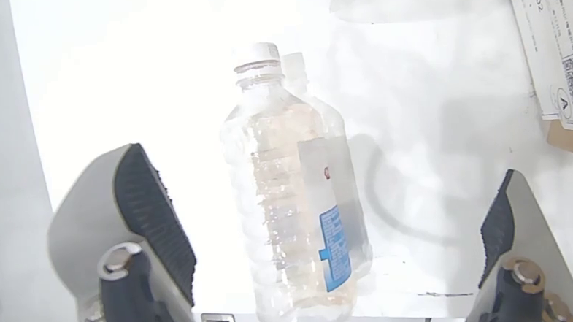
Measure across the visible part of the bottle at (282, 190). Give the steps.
Actual size ~ 5.3 cm
Edges: (236, 200), (331, 180)
Size in pixels = sqrt((331 - 236)**2 + (200 - 180)**2) = 97 px
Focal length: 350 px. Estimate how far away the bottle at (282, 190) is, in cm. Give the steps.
Depth = focal length * actual size / size in pixels = 350 * 5.3 / 97 = 19.1 cm
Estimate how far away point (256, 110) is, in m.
0.18
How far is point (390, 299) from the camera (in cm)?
25.5
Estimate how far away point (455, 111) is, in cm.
23.1
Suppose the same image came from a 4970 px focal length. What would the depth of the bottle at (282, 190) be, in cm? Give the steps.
Depth = focal length * actual size / size in pixels = 4970 * 5.3 / 97 = 271.6 cm
